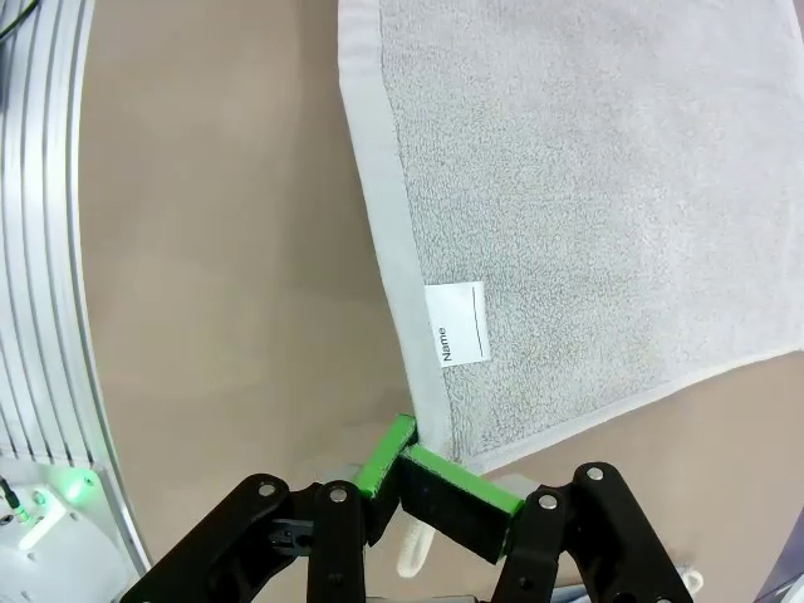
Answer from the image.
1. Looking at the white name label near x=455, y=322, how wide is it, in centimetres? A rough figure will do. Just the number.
3
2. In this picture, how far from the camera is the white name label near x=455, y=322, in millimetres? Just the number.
214
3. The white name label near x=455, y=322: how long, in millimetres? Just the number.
39
